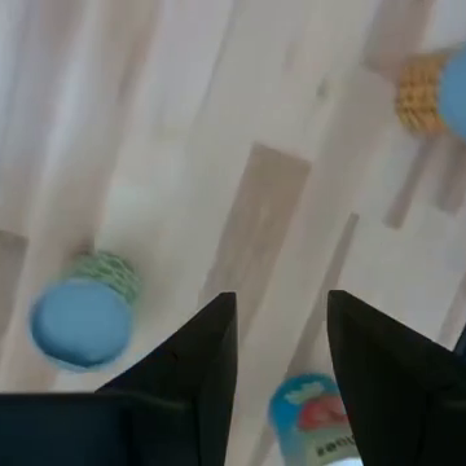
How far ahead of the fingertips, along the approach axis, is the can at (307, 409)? 0.159 m
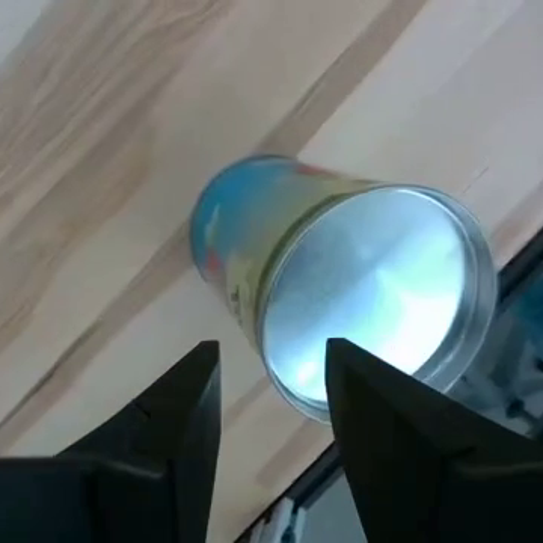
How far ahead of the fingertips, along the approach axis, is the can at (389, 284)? 0.026 m
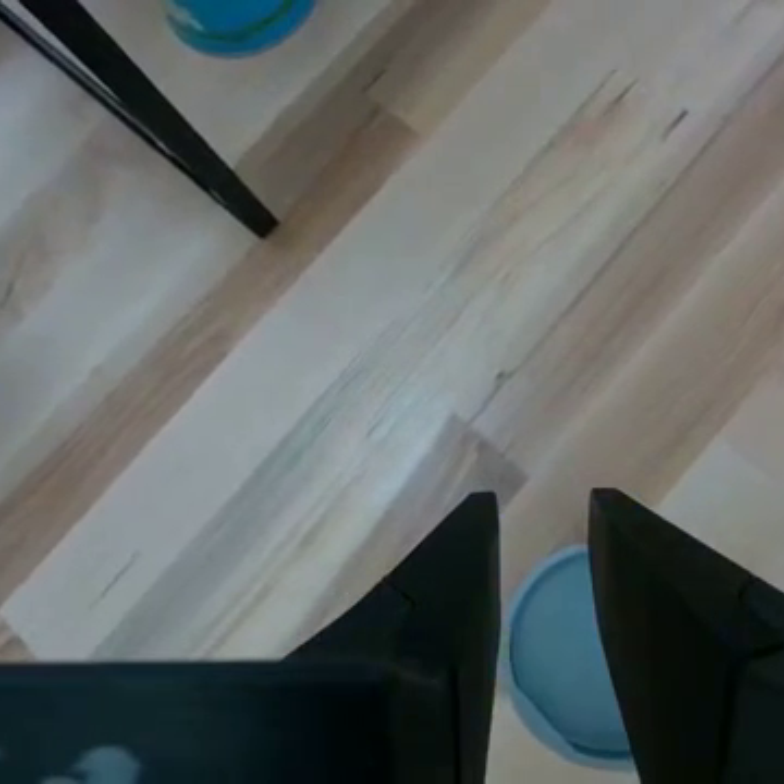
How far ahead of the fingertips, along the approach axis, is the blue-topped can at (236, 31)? 0.201 m
